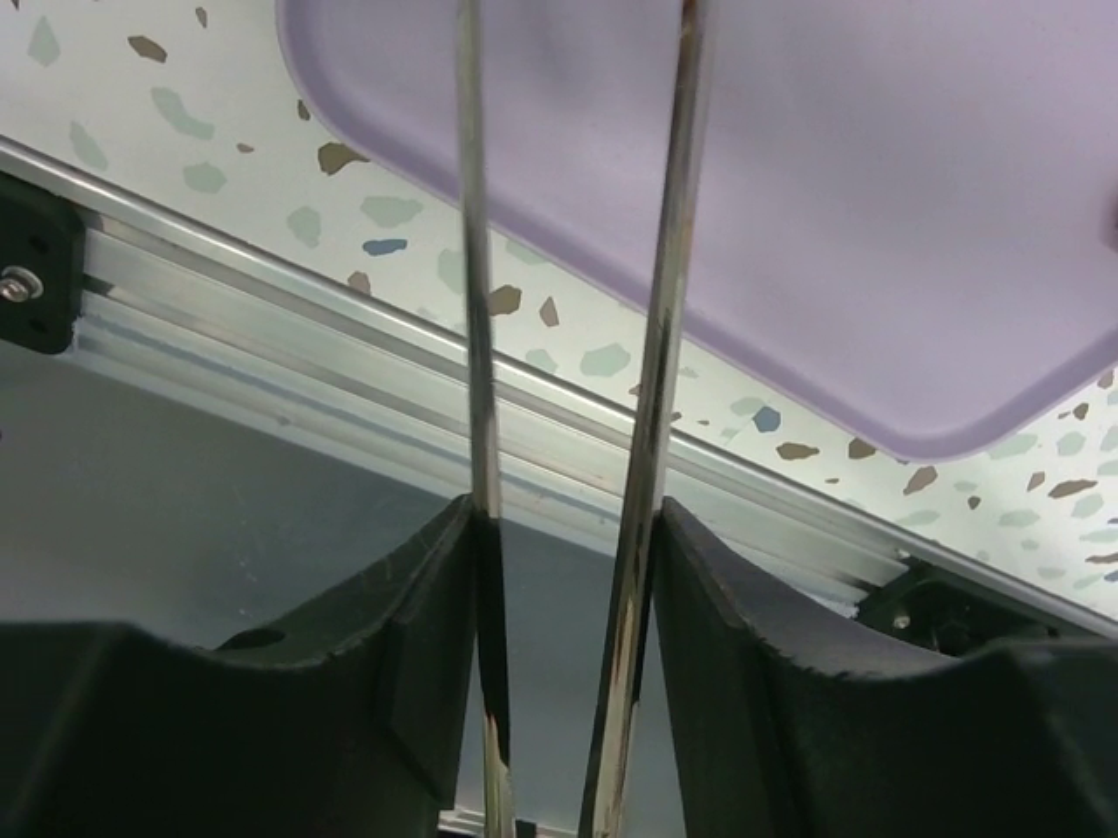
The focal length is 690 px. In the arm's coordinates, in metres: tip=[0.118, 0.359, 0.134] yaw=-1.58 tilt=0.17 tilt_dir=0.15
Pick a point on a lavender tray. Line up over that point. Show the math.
Lavender tray: pixel (905, 261)
Going straight down, the gripper lands at: (578, 253)
Gap right in the image ≈ 0.116 m
Gap up in the image ≈ -0.002 m
Image right, in the arm's axes = (cos(yaw), sin(yaw)) = (cos(-1.58), sin(-1.58)) = (-0.009, -1.000)
Image up, in the arm's axes = (-sin(yaw), cos(yaw)) = (1.000, -0.009)
Move = gap right × image right + gap up × image up = 0.116 × (-0.009, -1.000) + (-0.002) × (1.000, -0.009) = (-0.003, -0.116) m
New position = tip + move = (0.118, 0.359) + (-0.003, -0.116) = (0.115, 0.243) m
Distance to move = √((-0.003)² + (-0.116)²) = 0.116 m
Already lined up (within 0.02 m)? 0.116 ≥ 0.02, so no
